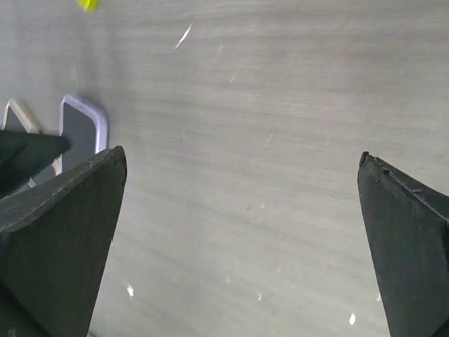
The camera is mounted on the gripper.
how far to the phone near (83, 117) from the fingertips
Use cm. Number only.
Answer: 34.8
